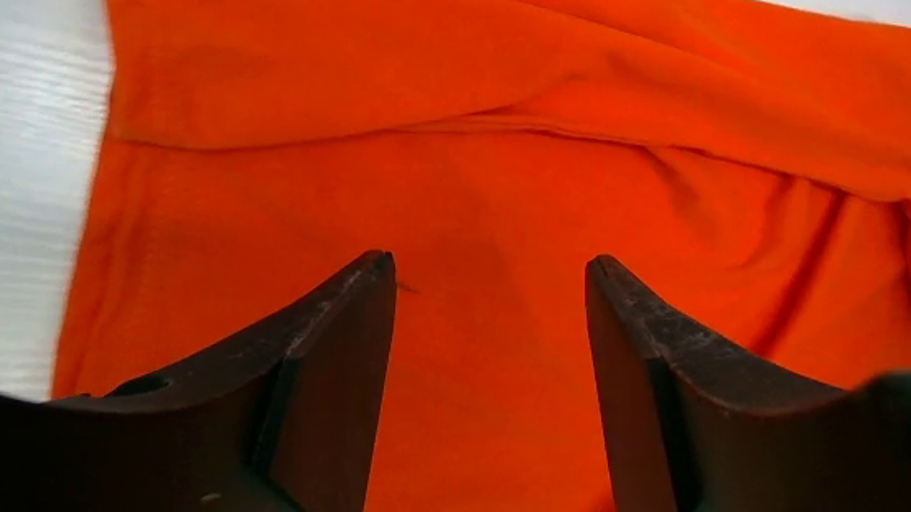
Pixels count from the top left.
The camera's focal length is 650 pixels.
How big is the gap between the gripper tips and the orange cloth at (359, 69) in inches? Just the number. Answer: 4.6
